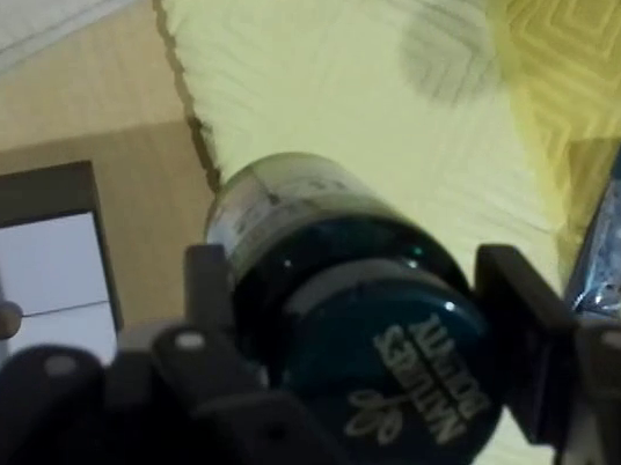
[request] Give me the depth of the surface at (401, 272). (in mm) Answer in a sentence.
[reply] That's 150 mm.
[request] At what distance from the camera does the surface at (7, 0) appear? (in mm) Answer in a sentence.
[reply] Its depth is about 380 mm.
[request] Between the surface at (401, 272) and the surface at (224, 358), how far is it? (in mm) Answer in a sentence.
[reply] They're about 42 mm apart.
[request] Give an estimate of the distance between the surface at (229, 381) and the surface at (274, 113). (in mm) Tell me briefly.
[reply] Looks like 326 mm.
